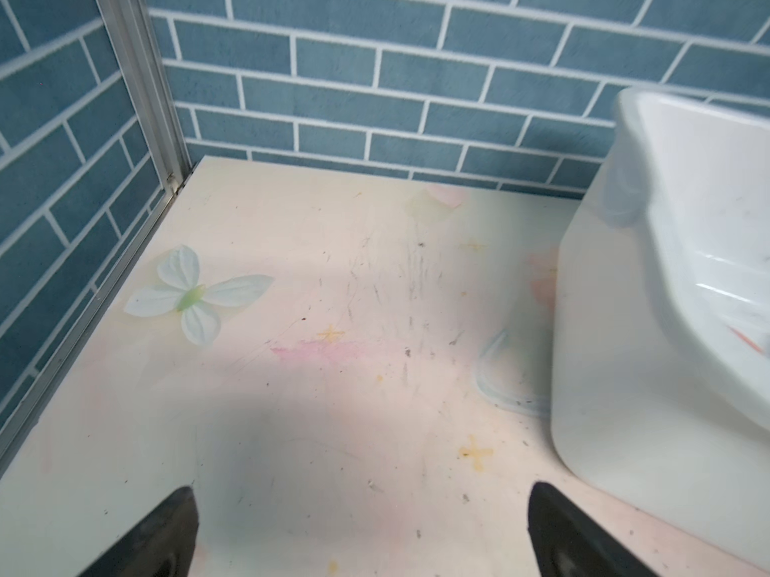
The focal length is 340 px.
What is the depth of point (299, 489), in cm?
20.6
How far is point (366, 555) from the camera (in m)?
0.188
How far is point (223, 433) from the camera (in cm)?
22.4
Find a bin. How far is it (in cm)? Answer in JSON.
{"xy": [621, 366], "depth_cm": 16.4}
